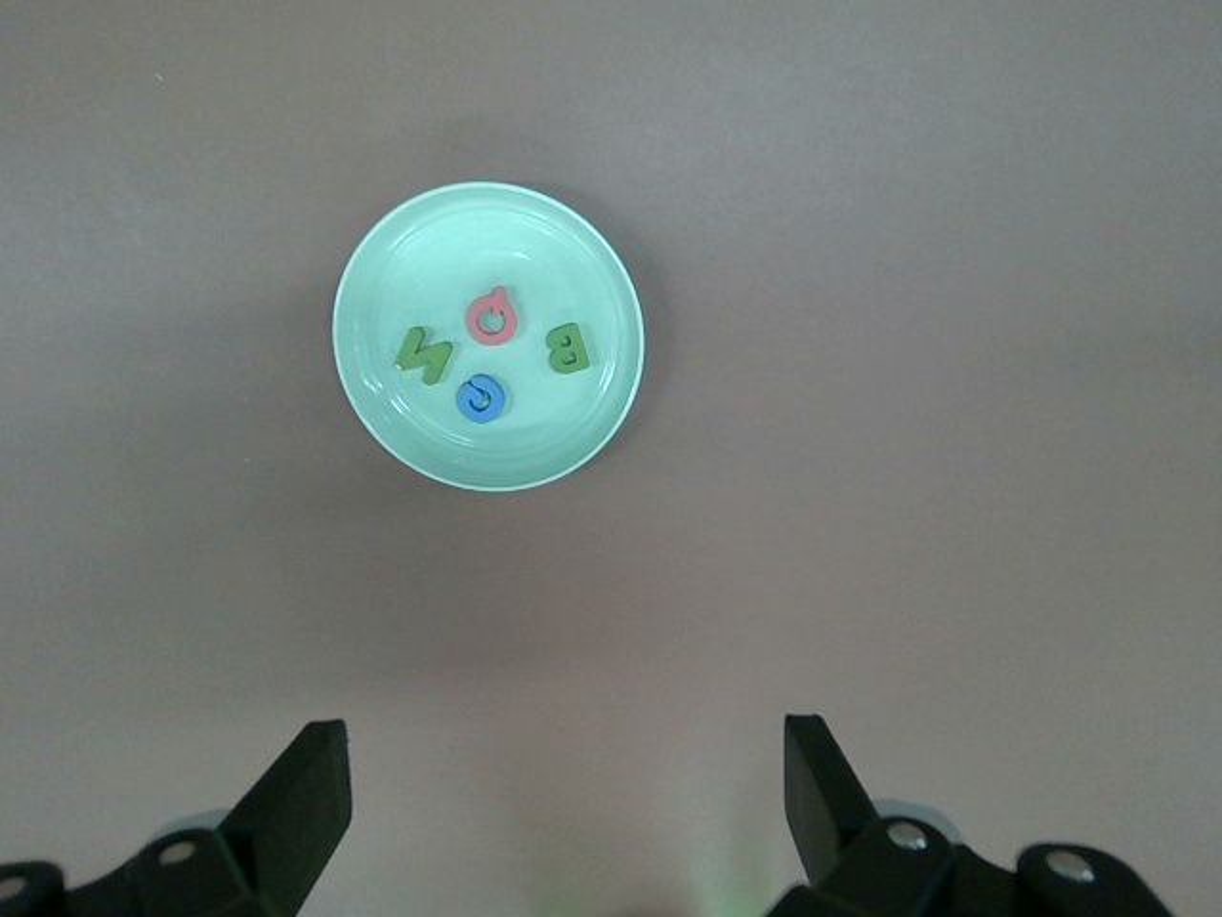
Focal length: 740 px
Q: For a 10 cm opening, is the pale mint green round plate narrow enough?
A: No
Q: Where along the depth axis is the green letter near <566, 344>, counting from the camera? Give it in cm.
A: I'd estimate 48.7 cm.
